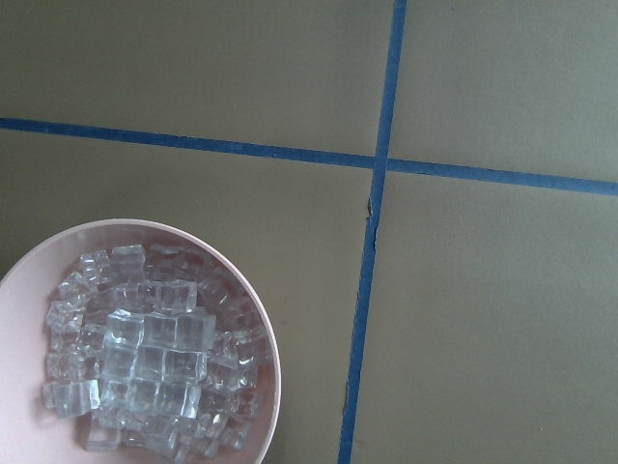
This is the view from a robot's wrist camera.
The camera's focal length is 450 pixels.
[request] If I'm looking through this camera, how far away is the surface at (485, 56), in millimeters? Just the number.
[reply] 366
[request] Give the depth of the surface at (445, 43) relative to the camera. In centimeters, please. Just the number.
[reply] 36.8
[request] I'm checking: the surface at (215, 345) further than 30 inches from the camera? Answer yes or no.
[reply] No
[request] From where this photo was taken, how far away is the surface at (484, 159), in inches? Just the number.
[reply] 14.3
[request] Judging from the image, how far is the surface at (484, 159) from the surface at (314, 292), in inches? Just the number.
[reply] 7.0
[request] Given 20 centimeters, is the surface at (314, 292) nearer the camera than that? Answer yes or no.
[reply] No
